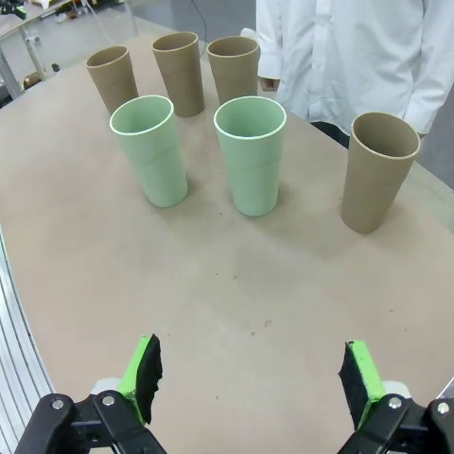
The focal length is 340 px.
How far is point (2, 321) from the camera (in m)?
0.60
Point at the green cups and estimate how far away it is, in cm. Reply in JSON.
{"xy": [149, 149], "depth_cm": 42.8}
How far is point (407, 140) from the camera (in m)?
0.37
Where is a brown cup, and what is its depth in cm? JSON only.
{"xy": [380, 170], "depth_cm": 35.6}
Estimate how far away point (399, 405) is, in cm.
8.1
